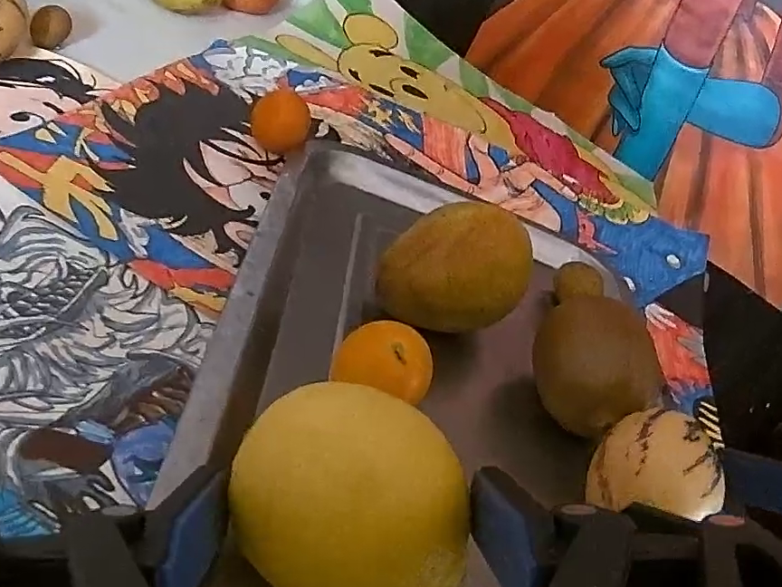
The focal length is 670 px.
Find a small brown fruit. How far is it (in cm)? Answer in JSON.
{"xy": [53, 21], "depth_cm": 33.1}
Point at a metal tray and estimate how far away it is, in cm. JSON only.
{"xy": [305, 283], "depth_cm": 26.6}
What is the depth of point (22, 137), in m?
0.256
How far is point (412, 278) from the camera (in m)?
0.256
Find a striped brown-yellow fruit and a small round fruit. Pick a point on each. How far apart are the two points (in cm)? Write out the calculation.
Striped brown-yellow fruit: at (657, 458), depth ≈ 19.3 cm
Small round fruit: at (386, 357), depth ≈ 20.5 cm
Offset in the image plane ≈ 9.2 cm
Depth offset = 20.5 - 19.3 = 1.2 cm
Straight-line distance = √(offset in the image plane² + depth offset²) = √(9.2² + 1.2²) = 9.3 cm
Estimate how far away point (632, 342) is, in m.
0.247
